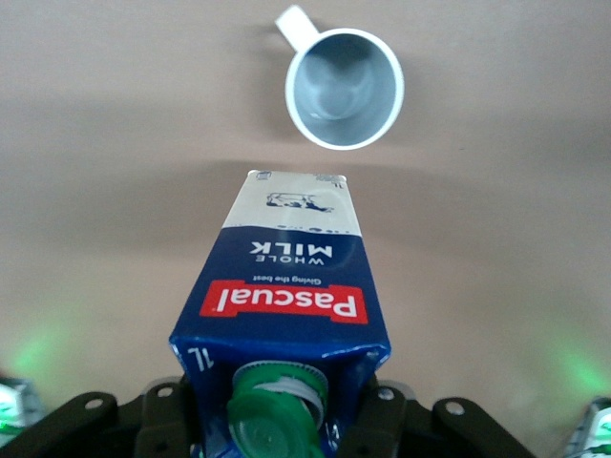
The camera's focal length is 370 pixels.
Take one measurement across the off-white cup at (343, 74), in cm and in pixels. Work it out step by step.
Actual size ≈ 8.0 cm
Edge pixels: (285, 82), (399, 68)
Size in pixels = √((399 - 285)² + (82 - 68)²) = 115 px
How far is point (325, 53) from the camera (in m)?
0.34
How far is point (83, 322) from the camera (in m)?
0.48
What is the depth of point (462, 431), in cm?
9.6
